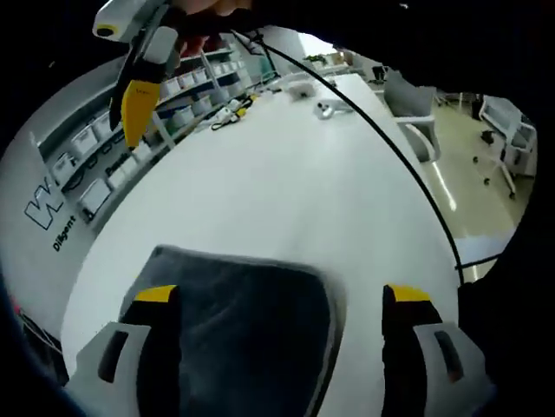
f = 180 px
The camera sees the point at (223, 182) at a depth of 39.9 cm.
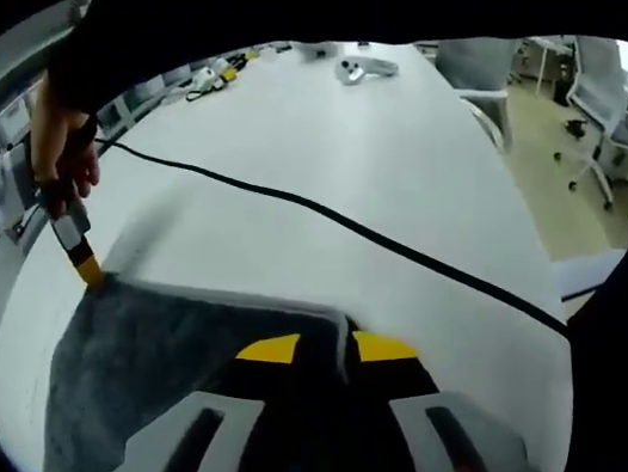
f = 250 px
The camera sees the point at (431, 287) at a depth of 15.7 cm.
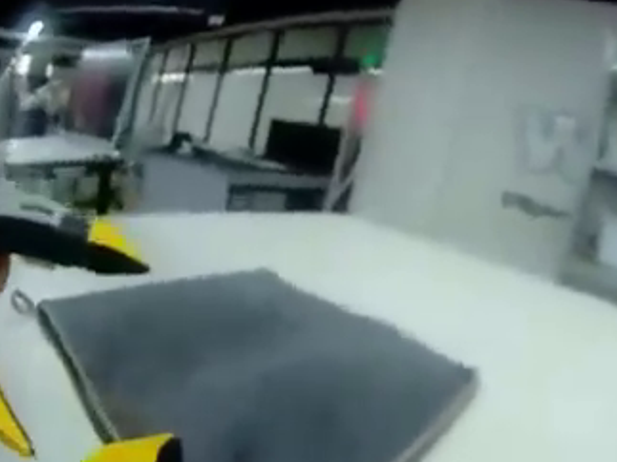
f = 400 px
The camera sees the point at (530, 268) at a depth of 244.5 cm.
